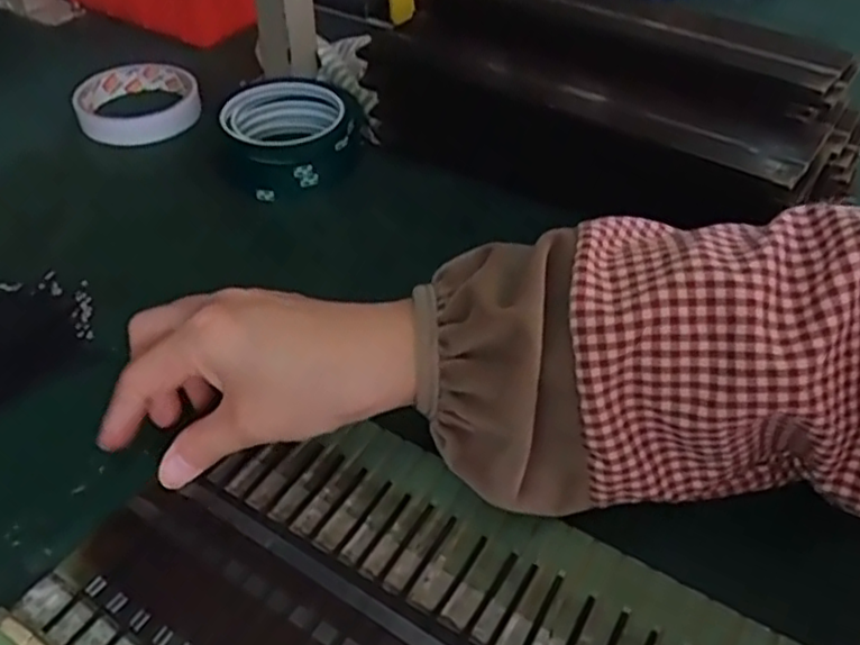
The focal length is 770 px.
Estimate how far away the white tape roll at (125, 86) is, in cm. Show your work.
Opposite edges: (76, 115), (200, 93)
True span ≈ 9.4 cm
Span in pixels = √((200 − 76)² + (115 − 93)²) = 126 px
Depth = focal length × true span ÷ span in pixels = 770 × 9.4 ÷ 126 = 57.4 cm
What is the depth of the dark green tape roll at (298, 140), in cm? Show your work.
Opposite edges: (217, 123), (362, 123)
True span ≈ 9.9 cm
Span in pixels = 362 − 217 = 145 px
Depth = focal length × true span ÷ span in pixels = 770 × 9.9 ÷ 145 = 52.6 cm
